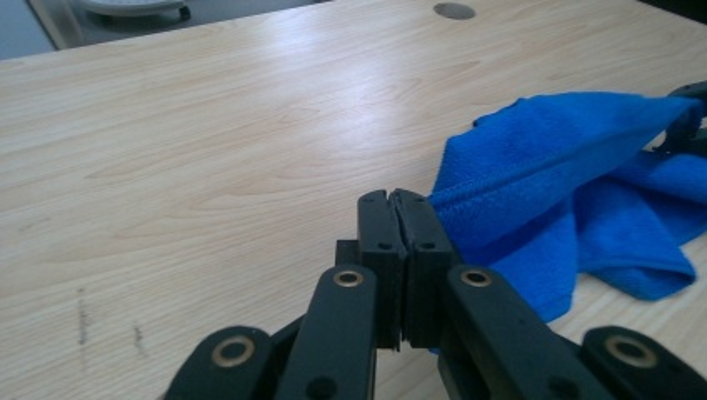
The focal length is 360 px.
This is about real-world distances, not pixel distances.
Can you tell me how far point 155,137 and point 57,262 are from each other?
0.10m

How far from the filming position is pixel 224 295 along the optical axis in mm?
173

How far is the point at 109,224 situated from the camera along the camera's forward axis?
19.6cm

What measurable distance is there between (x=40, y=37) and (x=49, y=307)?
1312 mm

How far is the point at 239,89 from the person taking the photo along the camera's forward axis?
0.29 meters

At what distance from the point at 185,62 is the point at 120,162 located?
0.423 ft

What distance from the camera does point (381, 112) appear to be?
0.912ft

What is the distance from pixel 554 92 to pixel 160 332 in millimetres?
334

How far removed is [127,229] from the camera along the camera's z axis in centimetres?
19.5

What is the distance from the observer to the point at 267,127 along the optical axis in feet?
0.85

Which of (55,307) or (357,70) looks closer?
(55,307)

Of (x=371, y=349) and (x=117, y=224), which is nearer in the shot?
(x=371, y=349)

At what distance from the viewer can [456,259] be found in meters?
0.08

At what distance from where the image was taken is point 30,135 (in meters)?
0.24

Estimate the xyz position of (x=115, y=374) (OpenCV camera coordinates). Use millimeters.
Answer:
(-98, 72, 148)

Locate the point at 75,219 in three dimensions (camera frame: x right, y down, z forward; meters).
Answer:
(-0.153, 0.010, 0.198)

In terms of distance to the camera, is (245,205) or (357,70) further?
(357,70)

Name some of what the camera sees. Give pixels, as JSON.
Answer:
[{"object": "blue hem", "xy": [551, 157]}]
